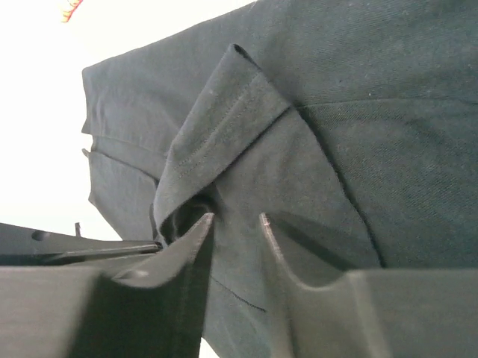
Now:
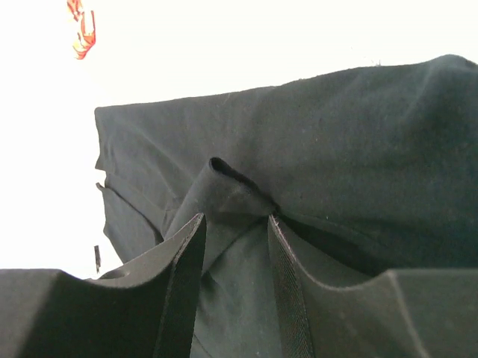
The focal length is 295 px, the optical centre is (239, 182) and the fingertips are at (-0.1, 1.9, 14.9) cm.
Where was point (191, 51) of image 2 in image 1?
out of view
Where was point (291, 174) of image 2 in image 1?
[328, 62]
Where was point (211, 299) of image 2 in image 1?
[223, 229]
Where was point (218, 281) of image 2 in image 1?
[230, 205]
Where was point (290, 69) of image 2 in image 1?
out of view
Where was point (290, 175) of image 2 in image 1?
[327, 63]
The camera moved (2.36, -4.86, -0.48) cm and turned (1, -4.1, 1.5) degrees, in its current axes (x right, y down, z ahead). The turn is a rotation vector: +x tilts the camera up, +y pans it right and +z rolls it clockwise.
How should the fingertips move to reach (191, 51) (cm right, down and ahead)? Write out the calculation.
In image 1: out of view, so can't triangulate
Depth ≈ 21.4 cm
Right of the camera = (x - centre x) · depth / focal length = (191 - 239) · 21.4 / 295 = -3.5 cm
Down from the camera = (y - centre y) · depth / focal length = (51 - 182) · 21.4 / 295 = -9.5 cm
From the fingertips = (right, down, depth) - fingertips = (-3.5, -9.5, 21.4) - (-0.1, 1.9, 14.9) = (-3.4, -11.4, 6.5) cm
Would closing now pinch that exact spot? no
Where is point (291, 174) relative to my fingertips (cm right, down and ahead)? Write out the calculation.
In image 1: (328, 62)
Lens distortion: small
With the camera's turn undone = (328, 62) rotated by (-1, 4.1, -1.5) degrees = (348, 63)
Parallax in y = 63 - 174 = -111 px
Pixels from centre = 63 - 182 = -119 px
Depth = (focal length · move down - pixels from centre · move ahead) / parallax = (295 · (-4.86) - (-119) · (-0.48)) / (-111) = (-1433.7 - 57.12) / (-111) = -1490.82 / (-111) = 13.4 cm
Right of the camera = (x - centre x) · depth / focal length = (291 - 239) · 13.4 / 295 = 2.4 cm
Down from the camera = (y - centre y) · depth / focal length = (174 - 182) · 13.4 / 295 = -0.4 cm
From the fingertips = (right, down, depth) - fingertips = (2.4, -0.4, 13.4) - (-0.1, 1.9, 14.9) = (2.5, -2.3, -1.5) cm
Would closing now pinch that exact spot? no
